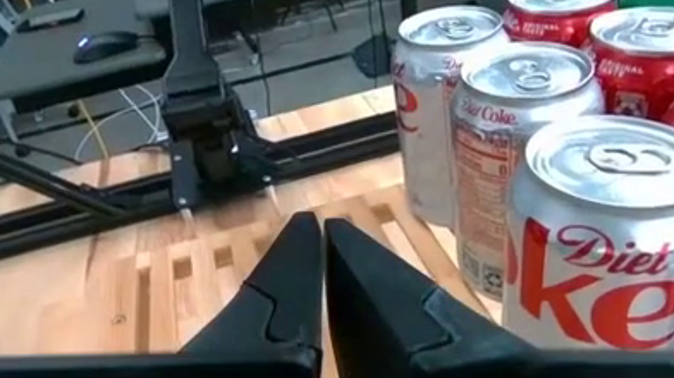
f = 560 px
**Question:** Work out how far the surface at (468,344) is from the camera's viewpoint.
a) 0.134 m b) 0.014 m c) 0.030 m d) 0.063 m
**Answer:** d) 0.063 m

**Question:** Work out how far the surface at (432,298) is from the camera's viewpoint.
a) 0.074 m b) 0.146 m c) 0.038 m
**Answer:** a) 0.074 m

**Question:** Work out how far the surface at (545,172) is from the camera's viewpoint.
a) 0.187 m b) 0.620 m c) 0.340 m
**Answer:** a) 0.187 m

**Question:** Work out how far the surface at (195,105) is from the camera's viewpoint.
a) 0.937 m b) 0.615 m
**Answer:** b) 0.615 m

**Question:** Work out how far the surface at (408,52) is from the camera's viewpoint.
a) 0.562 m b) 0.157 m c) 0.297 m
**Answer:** c) 0.297 m

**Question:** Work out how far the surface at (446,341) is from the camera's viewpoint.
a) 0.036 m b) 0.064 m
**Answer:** b) 0.064 m

